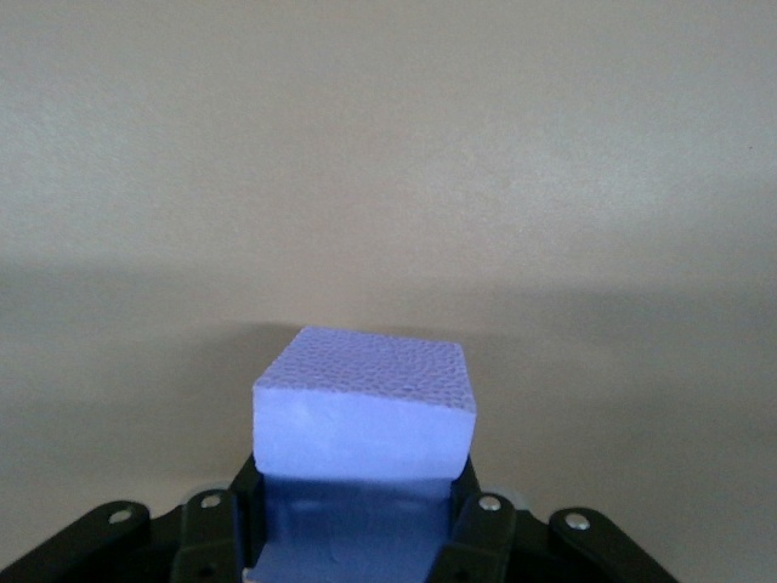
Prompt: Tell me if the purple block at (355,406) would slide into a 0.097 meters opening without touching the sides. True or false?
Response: True.

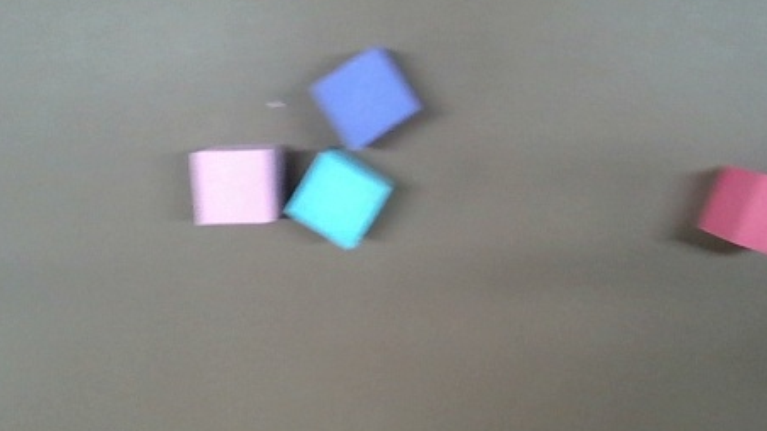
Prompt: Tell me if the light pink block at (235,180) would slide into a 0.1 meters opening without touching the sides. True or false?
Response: True.

